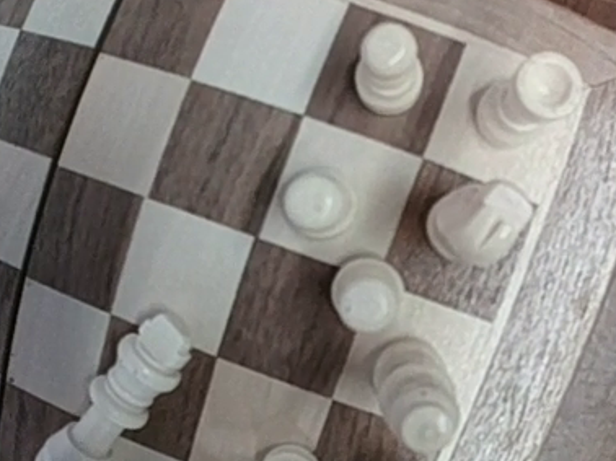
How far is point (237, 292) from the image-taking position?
0.129m

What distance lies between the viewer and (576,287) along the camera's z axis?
12.0 cm

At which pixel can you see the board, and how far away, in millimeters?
[563, 305], 121 millimeters

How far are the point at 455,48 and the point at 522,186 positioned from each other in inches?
1.46

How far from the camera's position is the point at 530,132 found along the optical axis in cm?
11.2

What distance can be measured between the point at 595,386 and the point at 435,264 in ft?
0.227

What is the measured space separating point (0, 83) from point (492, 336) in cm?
14.9

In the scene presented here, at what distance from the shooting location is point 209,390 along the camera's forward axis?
13.0 cm

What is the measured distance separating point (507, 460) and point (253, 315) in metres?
0.073

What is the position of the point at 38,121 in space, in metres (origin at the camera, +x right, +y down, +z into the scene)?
(-0.073, -0.030, 0.136)

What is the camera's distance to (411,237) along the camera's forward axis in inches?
4.91

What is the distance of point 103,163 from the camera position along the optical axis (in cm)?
13.3

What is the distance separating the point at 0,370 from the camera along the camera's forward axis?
13.7 centimetres

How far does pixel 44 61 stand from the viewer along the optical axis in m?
0.136

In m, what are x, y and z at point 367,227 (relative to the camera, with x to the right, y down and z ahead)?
(0.014, -0.001, 0.126)
